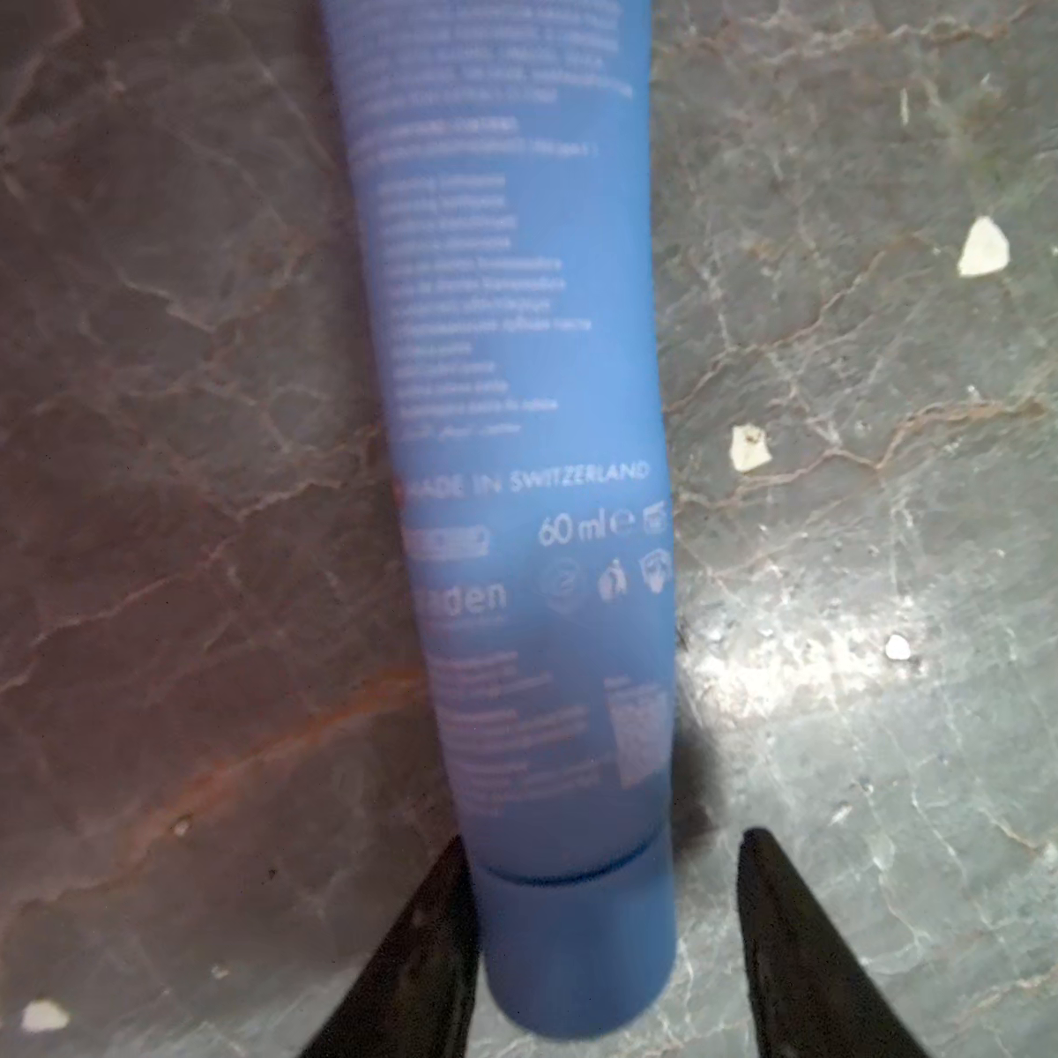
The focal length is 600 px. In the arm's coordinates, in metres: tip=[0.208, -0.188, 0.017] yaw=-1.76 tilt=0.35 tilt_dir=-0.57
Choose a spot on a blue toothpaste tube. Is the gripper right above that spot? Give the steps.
Blue toothpaste tube: pixel (522, 460)
Going straight down, the gripper lands at: (612, 861)
Error right in the image ≈ -0.013 m
Error up in the image ≈ 0.061 m
Image right, in the arm's axes = (cos(yaw), sin(yaw)) = (cos(-1.76), sin(-1.76)) = (-0.188, -0.982)
Image up, in the arm's axes = (-sin(yaw), cos(yaw)) = (0.982, -0.188)
Move = error right × image right + error up × image up = -0.013 × (-0.188, -0.982) + 0.061 × (0.982, -0.188) = (0.062, 0.001) m
Target = tip + move = (0.208, -0.188) + (0.062, 0.001) = (0.270, -0.187) m
Distance to move = √(0.062² + 0.001²) = 0.062 m
Lined up (within 0.02 m)? 0.062 ≥ 0.02, so no
